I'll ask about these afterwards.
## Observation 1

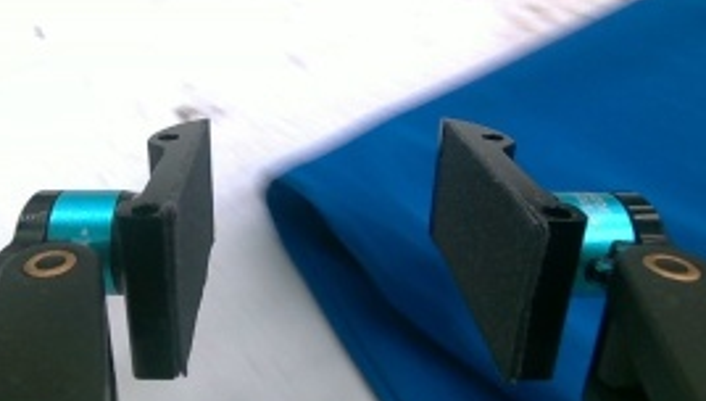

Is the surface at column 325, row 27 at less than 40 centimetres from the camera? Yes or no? Yes
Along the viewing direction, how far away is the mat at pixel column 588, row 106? The range from the camera to the mat at pixel column 588, row 106 is 19.7 centimetres.
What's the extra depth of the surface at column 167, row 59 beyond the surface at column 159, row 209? The front-to-back separation from the surface at column 159, row 209 back to the surface at column 167, row 59 is 9.8 centimetres.
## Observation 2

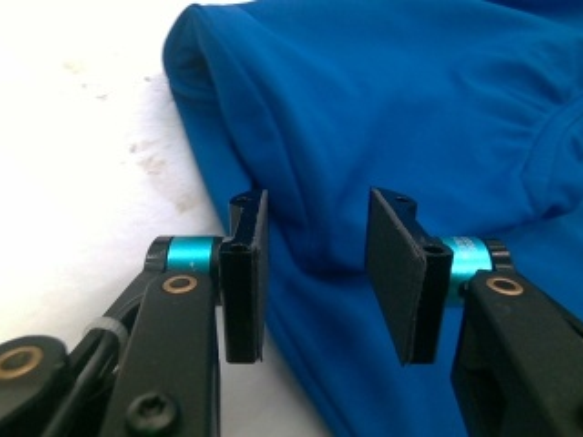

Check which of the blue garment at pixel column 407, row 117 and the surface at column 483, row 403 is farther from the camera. Looking at the blue garment at pixel column 407, row 117 and the surface at column 483, row 403, the one further back is the blue garment at pixel column 407, row 117.
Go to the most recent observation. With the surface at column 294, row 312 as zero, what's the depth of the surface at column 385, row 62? Relative to the surface at column 294, row 312, the surface at column 385, row 62 is further back by 6.1 centimetres.
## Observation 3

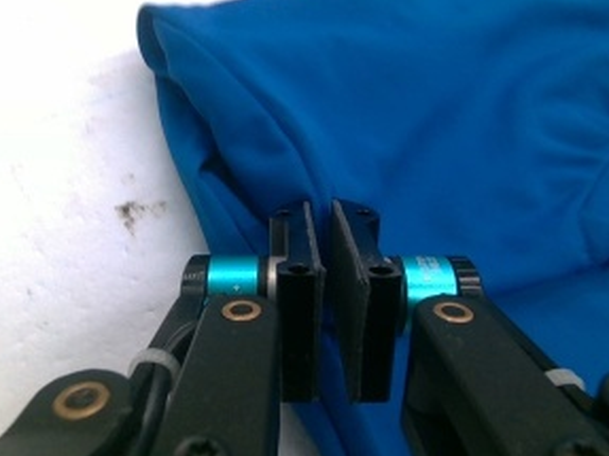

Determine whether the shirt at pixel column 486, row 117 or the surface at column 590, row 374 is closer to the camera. Between the shirt at pixel column 486, row 117 and the surface at column 590, row 374, the one that comes first in depth is the surface at column 590, row 374.
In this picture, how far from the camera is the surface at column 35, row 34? The estimated depth of the surface at column 35, row 34 from the camera is 14.7 centimetres.
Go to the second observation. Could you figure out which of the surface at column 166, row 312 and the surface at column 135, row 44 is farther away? Out of the surface at column 166, row 312 and the surface at column 135, row 44, the one further from the camera is the surface at column 135, row 44.
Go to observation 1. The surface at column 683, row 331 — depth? The distance from the camera to the surface at column 683, row 331 is 6.7 centimetres.
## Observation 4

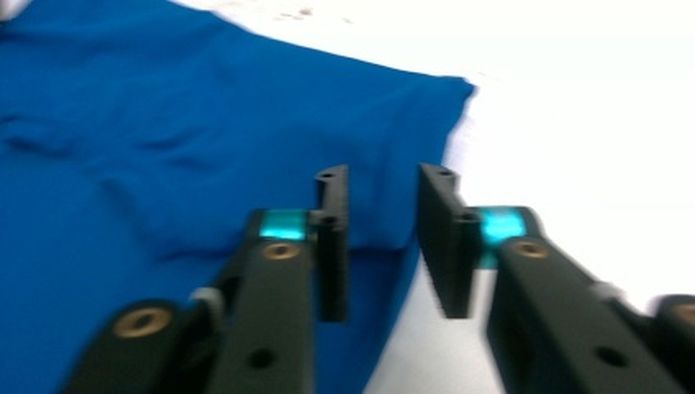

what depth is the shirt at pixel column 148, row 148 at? The shirt at pixel column 148, row 148 lies at roughly 17.9 centimetres from the camera.
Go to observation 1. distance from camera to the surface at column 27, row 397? The surface at column 27, row 397 has a depth from the camera of 4.9 centimetres.
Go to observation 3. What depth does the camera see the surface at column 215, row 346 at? The picture puts the surface at column 215, row 346 at a depth of 6.2 centimetres.
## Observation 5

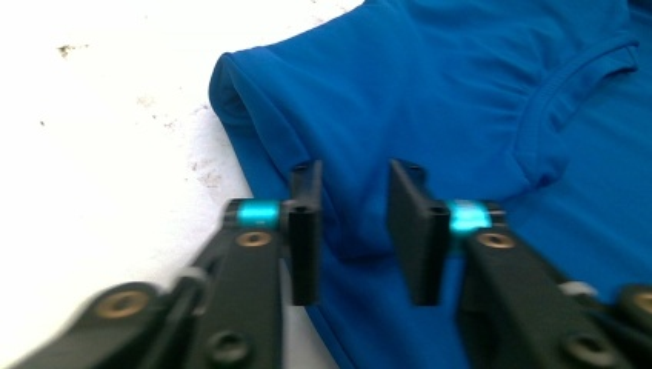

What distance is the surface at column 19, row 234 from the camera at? The camera sees the surface at column 19, row 234 at a depth of 11.4 centimetres.
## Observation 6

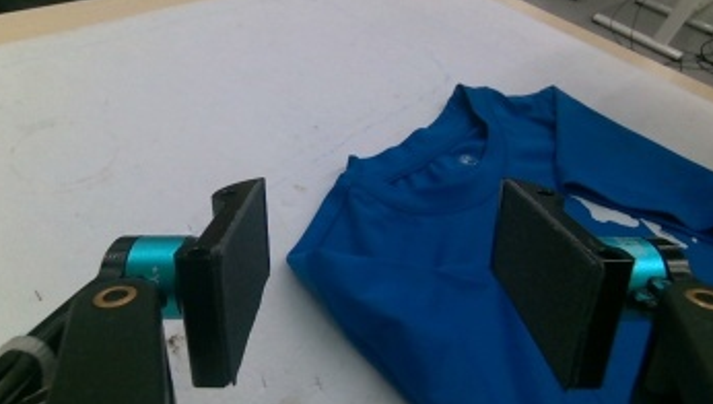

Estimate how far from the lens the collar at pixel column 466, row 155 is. Along the camera's viewing axis, the collar at pixel column 466, row 155 is 29.1 centimetres out.
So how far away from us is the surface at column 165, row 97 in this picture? The surface at column 165, row 97 has a depth from the camera of 27.7 centimetres.
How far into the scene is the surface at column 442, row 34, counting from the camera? In camera coordinates, the surface at column 442, row 34 has a depth of 42.5 centimetres.
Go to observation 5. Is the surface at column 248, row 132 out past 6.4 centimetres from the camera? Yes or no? Yes
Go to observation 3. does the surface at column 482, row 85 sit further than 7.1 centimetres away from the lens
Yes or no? Yes
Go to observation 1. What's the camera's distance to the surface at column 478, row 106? Measured from the camera, the surface at column 478, row 106 is 19.0 centimetres away.
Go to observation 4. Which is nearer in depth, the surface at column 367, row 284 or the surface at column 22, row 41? Of the surface at column 367, row 284 and the surface at column 22, row 41, the camera is closer to the surface at column 367, row 284.
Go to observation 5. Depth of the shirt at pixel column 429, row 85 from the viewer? The z-distance from the camera to the shirt at pixel column 429, row 85 is 17.0 centimetres.
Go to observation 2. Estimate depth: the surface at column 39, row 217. The depth of the surface at column 39, row 217 is 11.6 centimetres.
